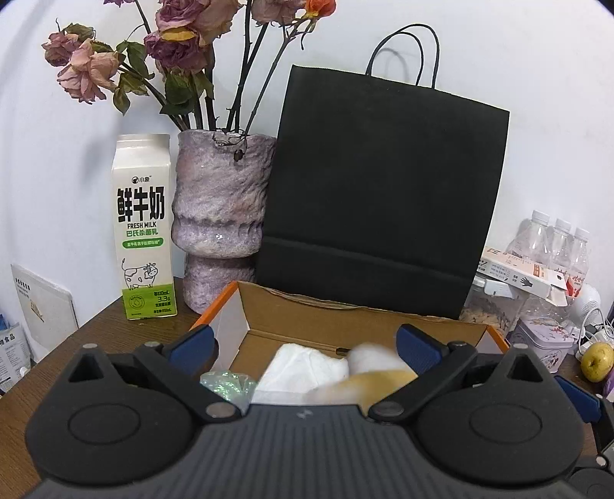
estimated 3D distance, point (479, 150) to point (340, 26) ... 27.0 cm
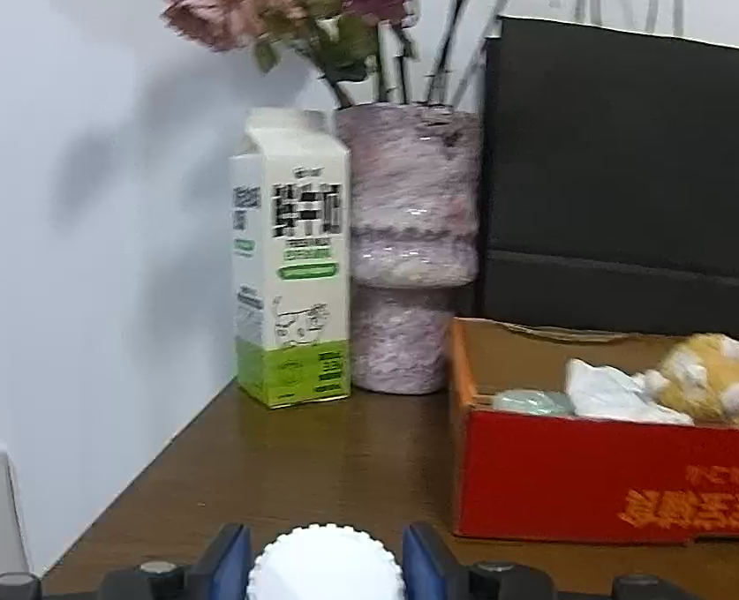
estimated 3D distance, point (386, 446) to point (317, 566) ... 31.7 cm
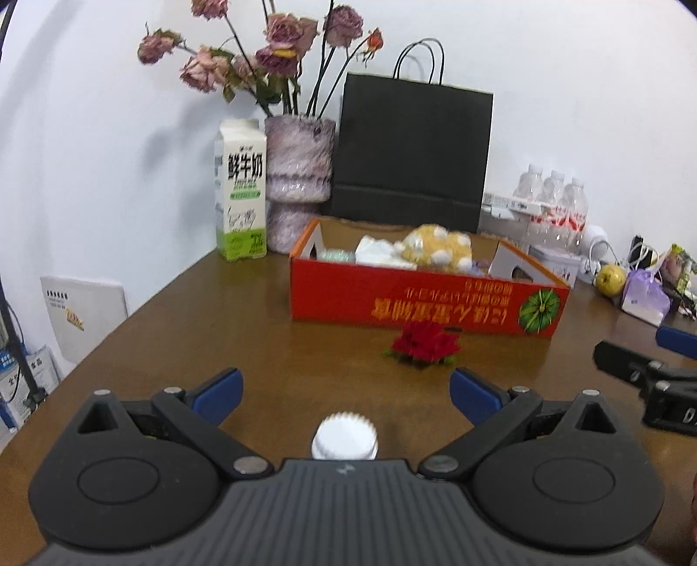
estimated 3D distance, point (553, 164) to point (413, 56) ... 38.0 cm
